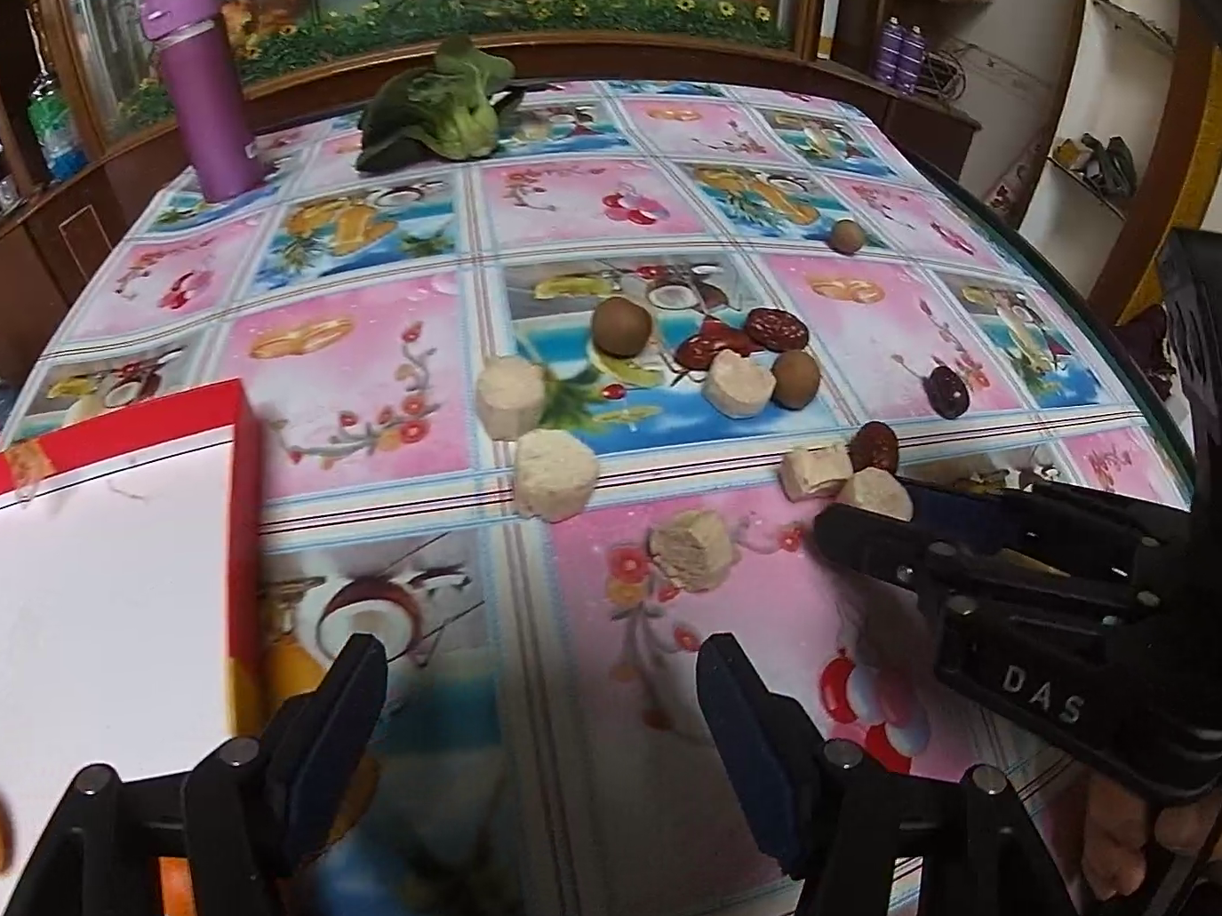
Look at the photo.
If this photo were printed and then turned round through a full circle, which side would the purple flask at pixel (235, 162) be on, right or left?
left
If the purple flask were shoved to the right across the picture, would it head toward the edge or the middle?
the middle
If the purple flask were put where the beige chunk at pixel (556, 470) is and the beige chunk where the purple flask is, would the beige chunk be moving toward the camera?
no
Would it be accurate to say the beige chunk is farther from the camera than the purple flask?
no
